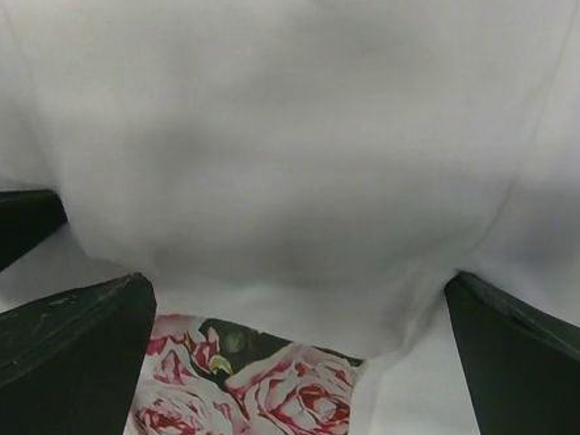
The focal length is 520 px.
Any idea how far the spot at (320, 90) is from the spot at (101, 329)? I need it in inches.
Just about 3.1 in.
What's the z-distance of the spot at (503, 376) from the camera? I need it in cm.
The depth is 10.9 cm.
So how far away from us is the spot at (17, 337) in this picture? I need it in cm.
Approximately 9.6 cm.
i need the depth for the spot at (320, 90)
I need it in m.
That's 0.133 m.
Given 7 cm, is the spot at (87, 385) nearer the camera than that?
no
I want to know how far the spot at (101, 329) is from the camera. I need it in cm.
Looks like 11.3 cm.
